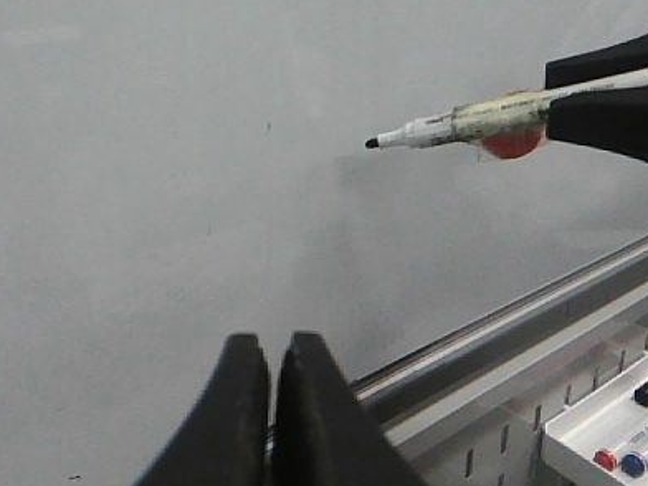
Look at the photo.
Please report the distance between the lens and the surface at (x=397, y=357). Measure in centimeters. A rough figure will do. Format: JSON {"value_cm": 50}
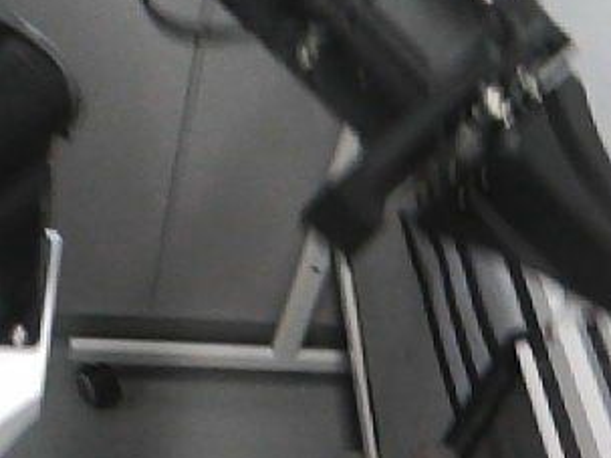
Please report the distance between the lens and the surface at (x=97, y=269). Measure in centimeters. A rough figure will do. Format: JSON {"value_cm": 128}
